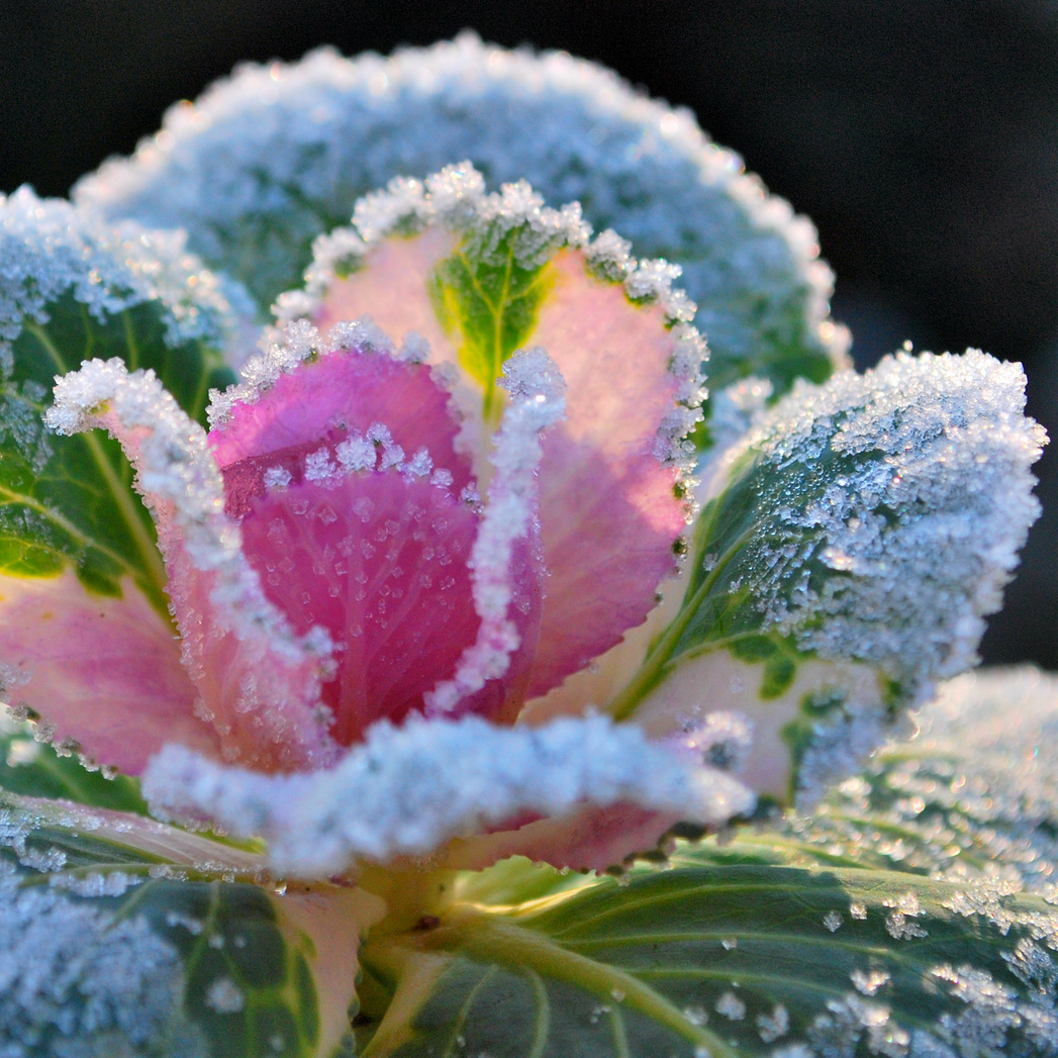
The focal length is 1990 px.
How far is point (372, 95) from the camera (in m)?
0.234
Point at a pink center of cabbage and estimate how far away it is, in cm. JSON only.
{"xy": [358, 524], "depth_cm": 15.9}
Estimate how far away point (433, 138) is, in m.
0.231
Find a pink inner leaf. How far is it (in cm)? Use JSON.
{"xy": [584, 448], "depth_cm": 17.2}
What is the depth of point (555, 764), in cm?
13.5
